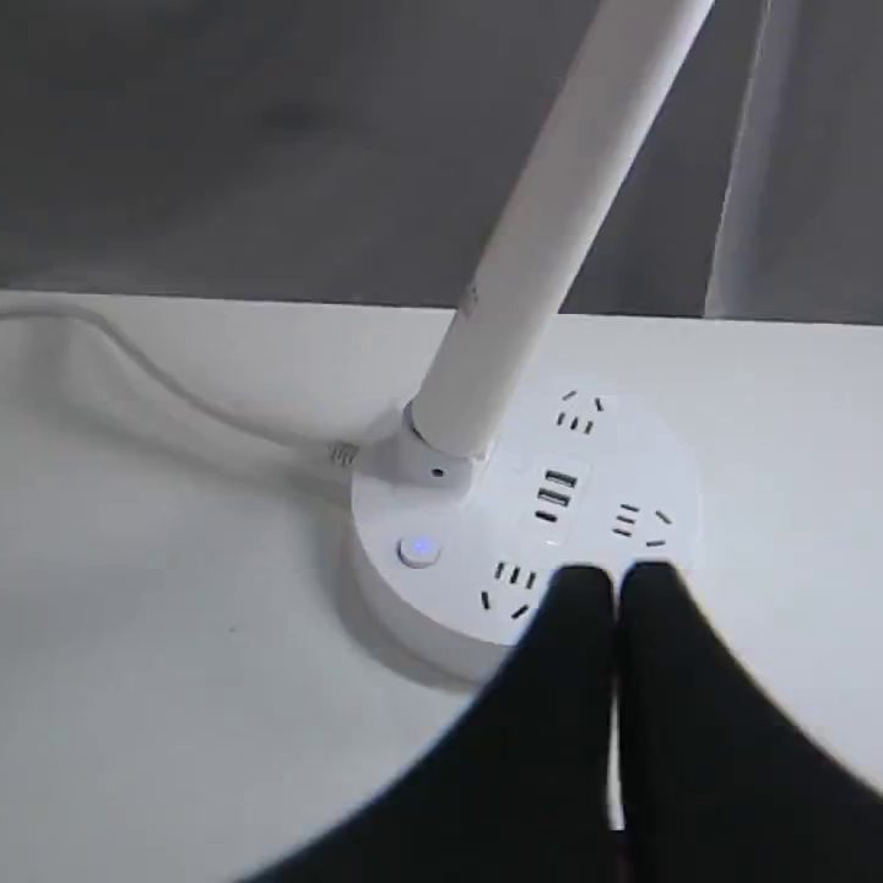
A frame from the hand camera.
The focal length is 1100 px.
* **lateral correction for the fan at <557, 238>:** 1.3 cm to the left
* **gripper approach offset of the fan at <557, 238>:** 20.4 cm
